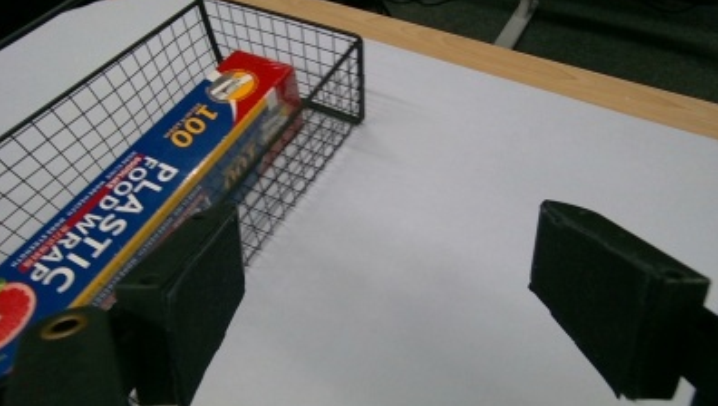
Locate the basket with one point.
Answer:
[334,57]

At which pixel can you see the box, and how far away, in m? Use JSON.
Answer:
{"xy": [142, 198], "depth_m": 0.214}

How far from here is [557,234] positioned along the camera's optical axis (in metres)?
0.09

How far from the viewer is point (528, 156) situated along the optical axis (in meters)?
0.30

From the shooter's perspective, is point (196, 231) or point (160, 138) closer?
point (196, 231)

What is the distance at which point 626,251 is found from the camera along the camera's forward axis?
0.07 metres

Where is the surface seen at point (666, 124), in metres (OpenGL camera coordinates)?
(0.266, 0.068, -0.341)

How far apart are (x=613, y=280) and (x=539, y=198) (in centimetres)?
22.7

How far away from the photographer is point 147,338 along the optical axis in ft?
0.20

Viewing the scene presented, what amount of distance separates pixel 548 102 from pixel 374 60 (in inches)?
6.28

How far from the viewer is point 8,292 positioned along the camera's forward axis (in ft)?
0.60

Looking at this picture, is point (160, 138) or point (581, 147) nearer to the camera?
point (160, 138)

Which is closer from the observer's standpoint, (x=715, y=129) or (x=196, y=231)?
(x=196, y=231)

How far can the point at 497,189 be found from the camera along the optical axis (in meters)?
0.28

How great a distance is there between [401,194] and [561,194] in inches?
4.49

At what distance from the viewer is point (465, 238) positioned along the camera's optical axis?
0.865 feet

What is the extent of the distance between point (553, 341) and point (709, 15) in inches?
80.50

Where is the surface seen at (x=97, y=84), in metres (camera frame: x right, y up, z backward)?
(-0.244, 0.111, -0.361)

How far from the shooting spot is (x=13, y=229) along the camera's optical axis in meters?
0.27
